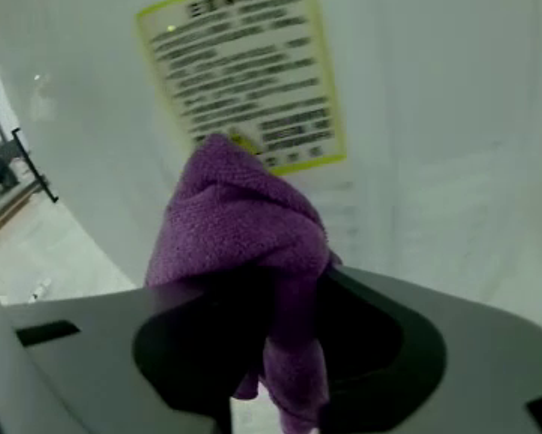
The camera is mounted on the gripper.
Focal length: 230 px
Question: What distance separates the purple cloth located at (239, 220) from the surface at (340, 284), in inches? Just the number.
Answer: 1.9

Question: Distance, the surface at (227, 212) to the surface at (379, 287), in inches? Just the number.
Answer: 2.6

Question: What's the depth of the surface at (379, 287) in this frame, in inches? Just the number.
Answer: 3.1

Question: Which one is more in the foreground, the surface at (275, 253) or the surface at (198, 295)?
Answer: surface at (198, 295)

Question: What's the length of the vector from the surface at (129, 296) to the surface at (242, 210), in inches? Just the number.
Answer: 2.1

